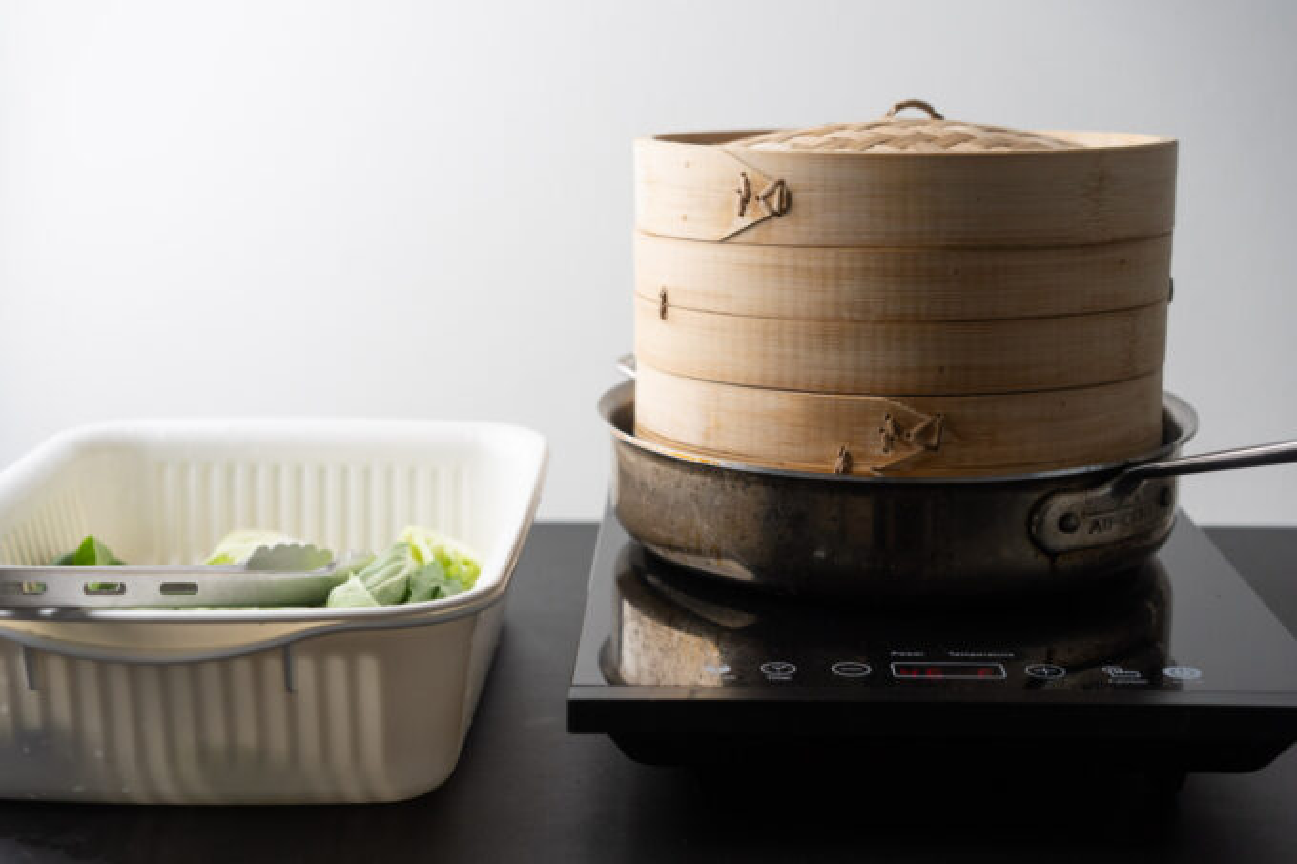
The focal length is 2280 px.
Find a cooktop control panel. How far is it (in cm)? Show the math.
Position in the image: (941, 670)
Opposite edges: (658, 681), (1200, 674)
Size in pixels = √((1200 − 658)² + (681 − 674)²) = 542 px
Actual size ≈ 24.0 cm
Depth = focal length × actual size ÷ size in pixels = 2280 × 24.0 ÷ 542 = 101.0 cm
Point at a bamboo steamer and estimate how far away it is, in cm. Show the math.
Position in the image: (903, 294)
Opposite edges: (636, 298), (1166, 294)
Size in pixels = √((1166 − 636)² + (298 − 294)²) = 530 px
Actual size ≈ 24.2 cm
Depth = focal length × actual size ÷ size in pixels = 2280 × 24.2 ÷ 530 = 104.1 cm
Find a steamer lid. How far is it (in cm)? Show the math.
Position in the image: (905, 134)
Opposite edges: (729, 142), (1076, 145)
Size in pixels = √((1076 − 729)² + (145 − 142)²) = 347 px
Actual size ≈ 16.6 cm
Depth = focal length × actual size ÷ size in pixels = 2280 × 16.6 ÷ 347 = 109.1 cm
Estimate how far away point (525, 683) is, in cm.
116.8
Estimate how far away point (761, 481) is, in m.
1.055
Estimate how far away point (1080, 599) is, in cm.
110.4
